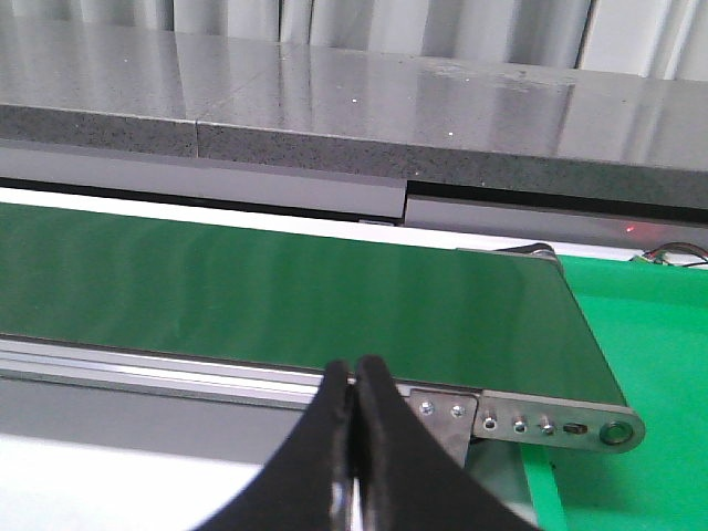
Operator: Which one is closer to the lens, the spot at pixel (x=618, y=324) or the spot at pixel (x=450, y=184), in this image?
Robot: the spot at pixel (x=618, y=324)
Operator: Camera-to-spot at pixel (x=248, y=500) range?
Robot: 6.7 cm
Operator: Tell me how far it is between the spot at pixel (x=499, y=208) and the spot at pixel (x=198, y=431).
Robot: 40.0 cm
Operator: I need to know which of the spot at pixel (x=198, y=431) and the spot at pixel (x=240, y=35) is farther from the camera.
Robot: the spot at pixel (x=240, y=35)
